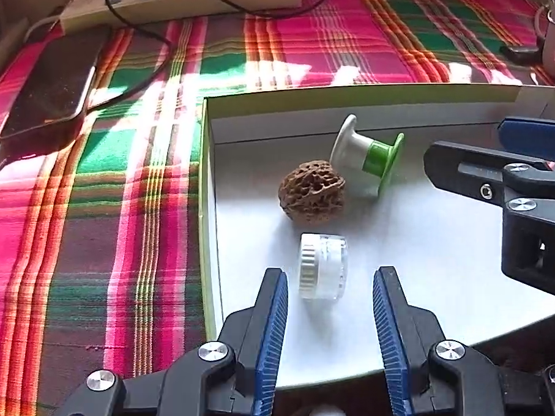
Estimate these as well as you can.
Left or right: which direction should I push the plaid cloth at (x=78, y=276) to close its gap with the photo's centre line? Right.
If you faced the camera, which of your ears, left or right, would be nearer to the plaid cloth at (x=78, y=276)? Right.
